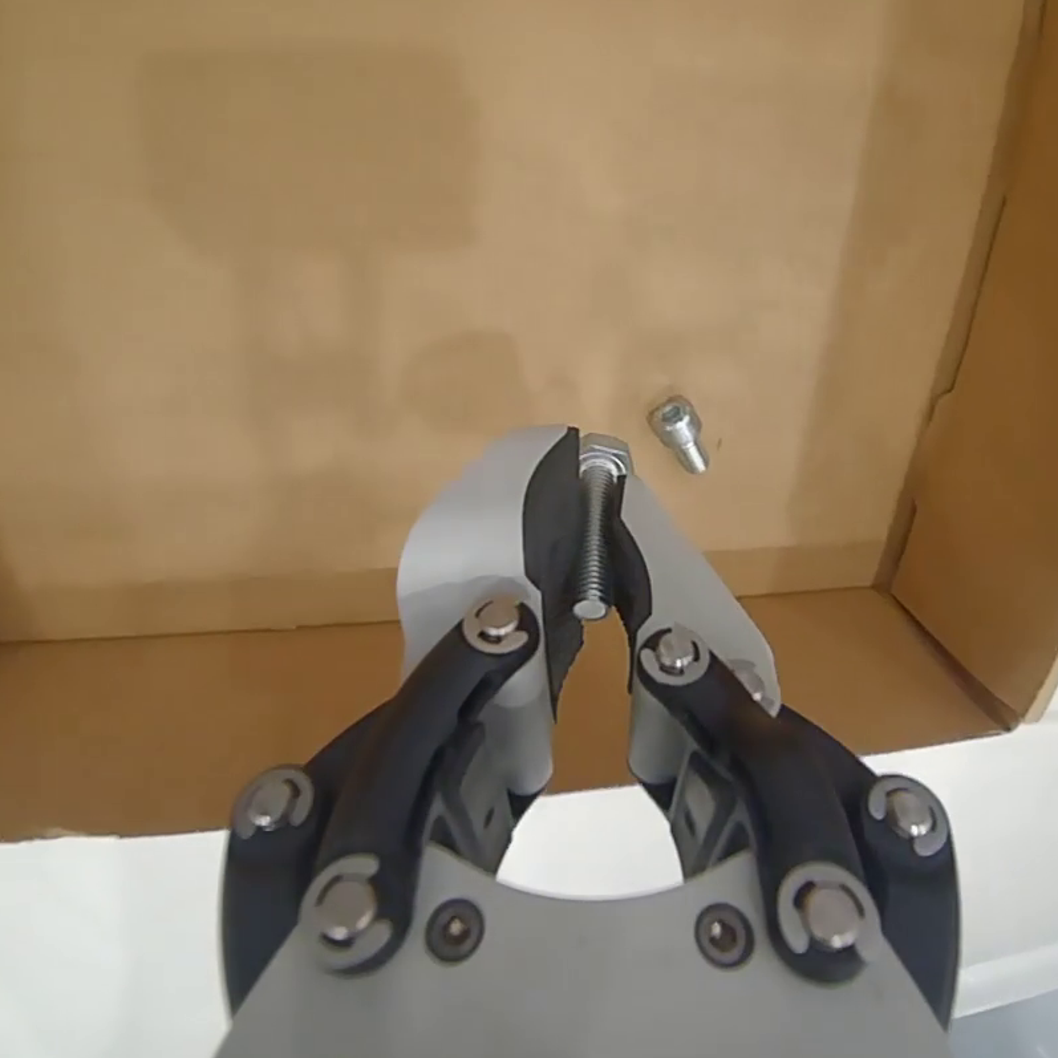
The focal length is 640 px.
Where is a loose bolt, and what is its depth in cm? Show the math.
Position in the image: (677, 436)
Edge pixels: (662, 400), (705, 471)
Size in the image = sqrt((705 - 662)^2 + (471 - 400)^2) = 83 px
Physical size: about 2.4 cm
Depth = focal length * physical size / size in the image = 640 * 2.4 / 83 = 18.5 cm
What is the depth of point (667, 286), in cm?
16.7
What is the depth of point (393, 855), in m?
0.064
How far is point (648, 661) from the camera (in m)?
0.091
